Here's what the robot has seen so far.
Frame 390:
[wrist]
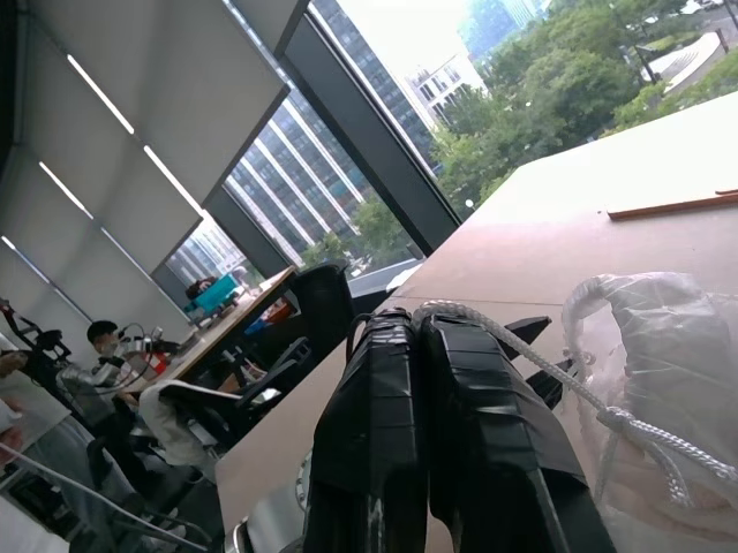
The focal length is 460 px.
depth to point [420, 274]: 78.7 cm
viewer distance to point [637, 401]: 24.4 cm
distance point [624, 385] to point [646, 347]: 2.8 cm
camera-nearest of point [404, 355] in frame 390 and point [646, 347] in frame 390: point [404, 355] in frame 390
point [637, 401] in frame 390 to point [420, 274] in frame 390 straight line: 55.0 cm
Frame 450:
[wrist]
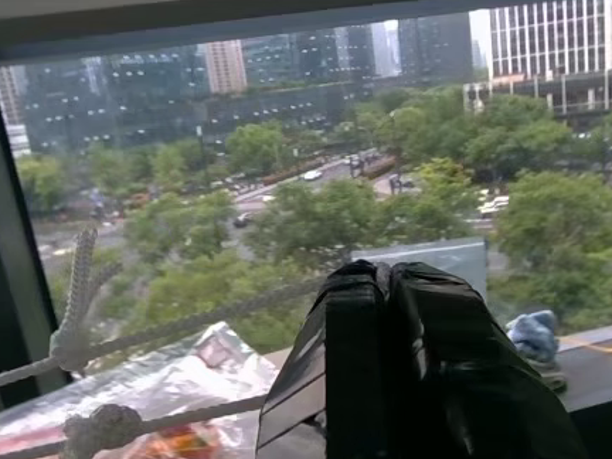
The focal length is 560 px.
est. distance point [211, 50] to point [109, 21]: 17.1 cm
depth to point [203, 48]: 74.1 cm
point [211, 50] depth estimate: 74.2 cm
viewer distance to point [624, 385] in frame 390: 25.5 cm
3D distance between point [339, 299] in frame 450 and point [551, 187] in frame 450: 89.2 cm
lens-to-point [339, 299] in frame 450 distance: 8.1 cm
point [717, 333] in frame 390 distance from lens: 24.1 cm
